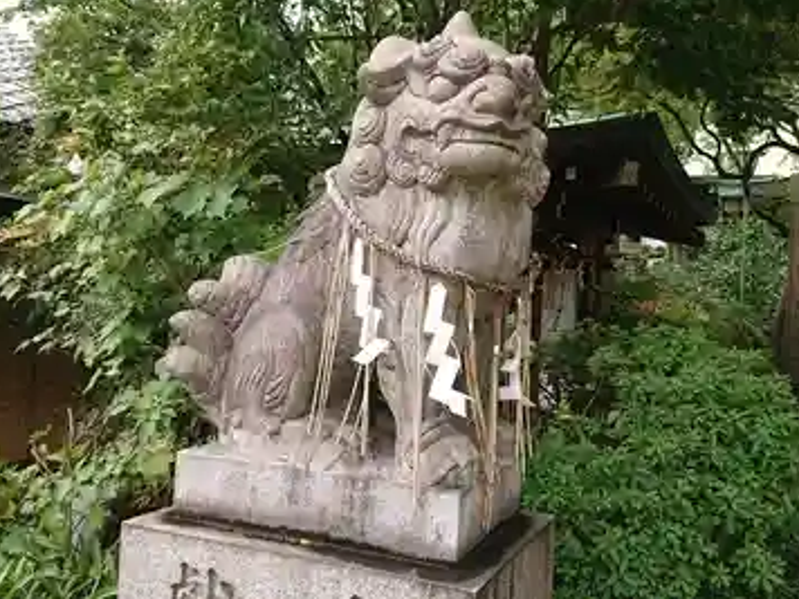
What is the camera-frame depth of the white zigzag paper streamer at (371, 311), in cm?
192.8
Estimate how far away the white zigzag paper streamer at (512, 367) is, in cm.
216.9
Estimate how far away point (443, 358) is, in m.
1.86
